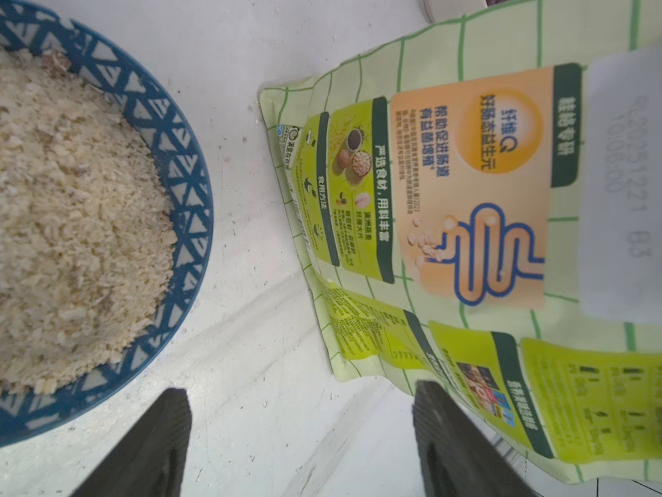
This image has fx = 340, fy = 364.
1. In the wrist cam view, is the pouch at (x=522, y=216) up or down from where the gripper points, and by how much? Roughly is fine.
Up 4 centimetres.
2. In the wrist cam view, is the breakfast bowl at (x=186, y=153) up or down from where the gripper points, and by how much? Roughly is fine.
Up 5 centimetres.
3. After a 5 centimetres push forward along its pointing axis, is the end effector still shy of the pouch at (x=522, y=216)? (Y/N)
N.
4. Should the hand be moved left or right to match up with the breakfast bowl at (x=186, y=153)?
Left.
